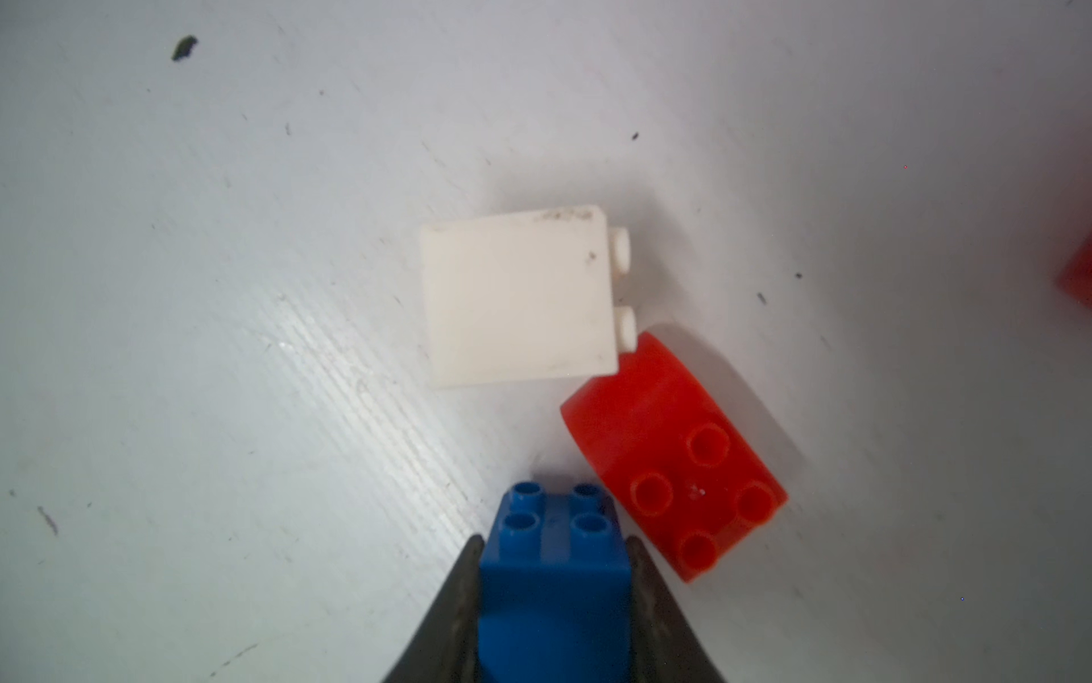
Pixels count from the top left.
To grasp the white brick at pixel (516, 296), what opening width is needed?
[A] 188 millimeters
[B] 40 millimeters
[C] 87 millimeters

B

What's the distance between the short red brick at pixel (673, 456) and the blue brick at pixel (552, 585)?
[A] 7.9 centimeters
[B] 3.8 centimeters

B

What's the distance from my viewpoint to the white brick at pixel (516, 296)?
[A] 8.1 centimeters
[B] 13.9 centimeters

A

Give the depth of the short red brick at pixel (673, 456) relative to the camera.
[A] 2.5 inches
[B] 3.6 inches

B

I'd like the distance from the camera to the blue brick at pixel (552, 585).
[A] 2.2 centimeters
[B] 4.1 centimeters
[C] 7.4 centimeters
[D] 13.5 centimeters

C

